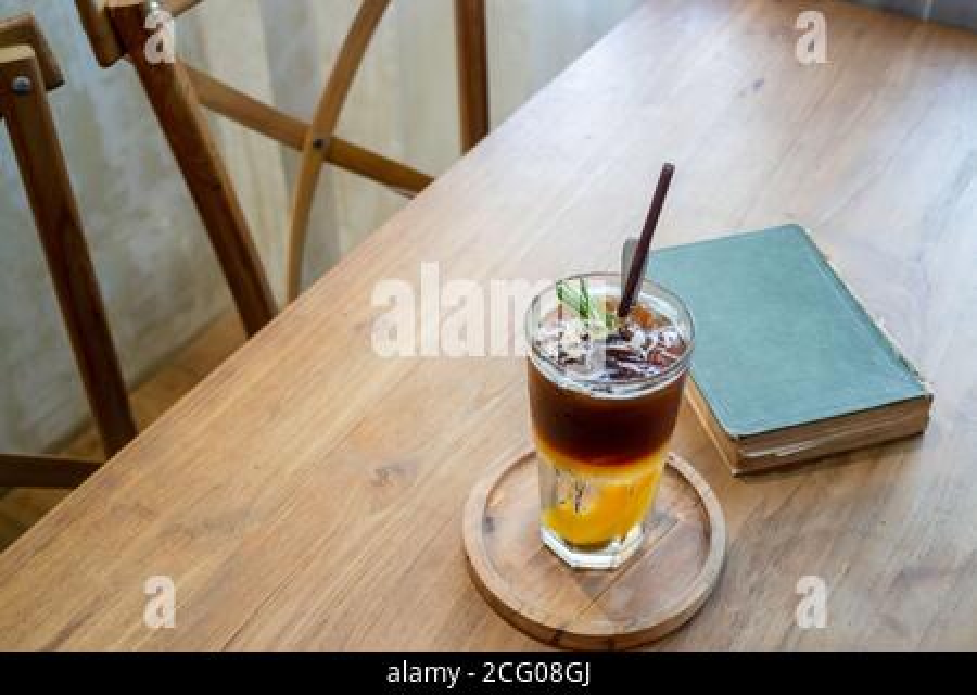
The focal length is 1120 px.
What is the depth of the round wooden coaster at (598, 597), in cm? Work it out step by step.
Opposite edges: (461, 541), (728, 541)
Real size ≈ 16.4 cm
Size in the image = 728 − 461 = 267 px
Depth = focal length × real size ÷ size in the image = 1120 × 16.4 ÷ 267 = 68.8 cm
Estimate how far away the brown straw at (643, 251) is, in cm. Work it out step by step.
Opposite edges: (668, 162), (620, 321)
Real size ≈ 9.3 cm
Size in the image = √((668 − 620)² + (321 − 162)²) = 166 px
Depth = focal length × real size ÷ size in the image = 1120 × 9.3 ÷ 166 = 62.7 cm
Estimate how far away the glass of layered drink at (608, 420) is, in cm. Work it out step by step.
Opposite edges: (605, 271), (605, 568)
Real size ≈ 17.5 cm
Size in the image = 568 − 271 = 297 px
Depth = focal length × real size ÷ size in the image = 1120 × 17.5 ÷ 297 = 66.0 cm
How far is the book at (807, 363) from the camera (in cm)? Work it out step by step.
Opposite edges: (756, 231), (830, 456)
Real size ≈ 16.6 cm
Size in the image = √((830 − 756)² + (456 − 231)²) = 237 px
Depth = focal length × real size ÷ size in the image = 1120 × 16.6 ÷ 237 = 78.4 cm
